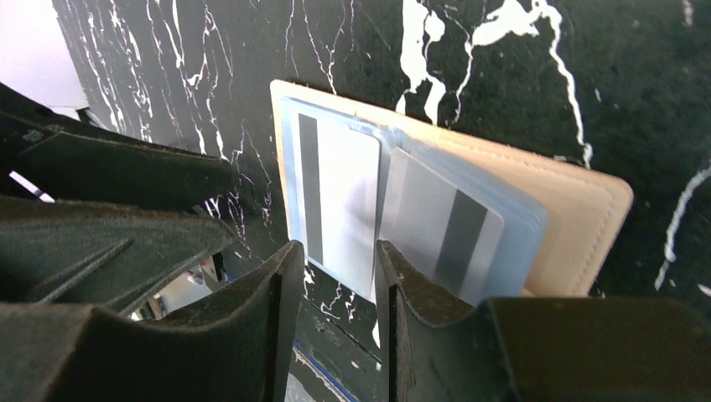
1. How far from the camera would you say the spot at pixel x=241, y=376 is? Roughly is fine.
7 cm
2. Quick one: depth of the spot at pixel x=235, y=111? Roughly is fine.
23 cm
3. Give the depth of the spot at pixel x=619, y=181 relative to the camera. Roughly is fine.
10 cm
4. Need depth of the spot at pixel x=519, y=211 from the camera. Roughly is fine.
11 cm
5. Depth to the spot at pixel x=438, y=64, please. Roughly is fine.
12 cm
